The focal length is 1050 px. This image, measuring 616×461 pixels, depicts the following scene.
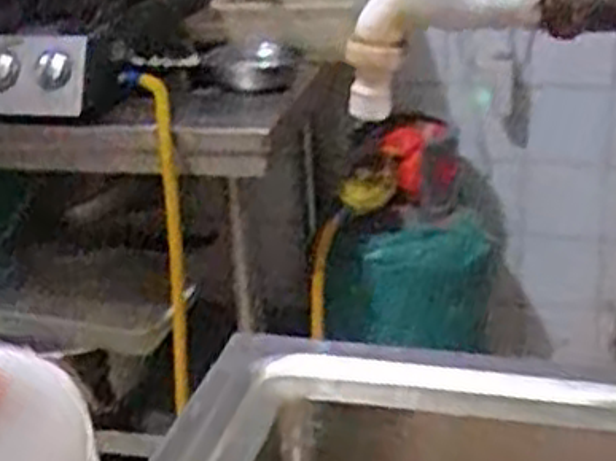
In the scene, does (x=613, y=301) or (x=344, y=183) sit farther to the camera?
(x=613, y=301)

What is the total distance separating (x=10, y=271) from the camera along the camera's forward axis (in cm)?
179.7

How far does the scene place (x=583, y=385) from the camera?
82.2cm

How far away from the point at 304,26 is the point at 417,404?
100.2 centimetres

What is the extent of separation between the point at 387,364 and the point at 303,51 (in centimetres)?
95.3

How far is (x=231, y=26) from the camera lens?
1819 mm

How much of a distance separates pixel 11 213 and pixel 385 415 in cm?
105.4

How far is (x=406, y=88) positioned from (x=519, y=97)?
0.842 ft

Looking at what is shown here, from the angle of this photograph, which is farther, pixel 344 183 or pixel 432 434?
pixel 344 183

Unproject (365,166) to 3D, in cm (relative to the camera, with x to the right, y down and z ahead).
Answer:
(9.9, -11.2, 180.4)

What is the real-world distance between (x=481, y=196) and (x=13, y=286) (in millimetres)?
890

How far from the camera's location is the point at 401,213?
5.747ft

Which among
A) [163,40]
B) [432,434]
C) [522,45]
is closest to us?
[432,434]

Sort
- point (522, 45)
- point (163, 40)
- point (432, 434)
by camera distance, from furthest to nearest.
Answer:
1. point (163, 40)
2. point (522, 45)
3. point (432, 434)

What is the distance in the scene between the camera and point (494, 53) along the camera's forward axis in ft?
5.878

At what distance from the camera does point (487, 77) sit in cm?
187.3

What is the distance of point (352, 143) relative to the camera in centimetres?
181.1

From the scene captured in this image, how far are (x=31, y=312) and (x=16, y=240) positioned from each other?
0.125 meters

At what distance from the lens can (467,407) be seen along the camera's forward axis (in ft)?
2.713

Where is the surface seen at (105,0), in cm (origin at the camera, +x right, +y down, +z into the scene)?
(-38.5, -43.8, 197.2)

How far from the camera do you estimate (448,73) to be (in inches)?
76.19

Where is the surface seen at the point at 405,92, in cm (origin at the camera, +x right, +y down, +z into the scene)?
(19.0, -27.0, 204.2)
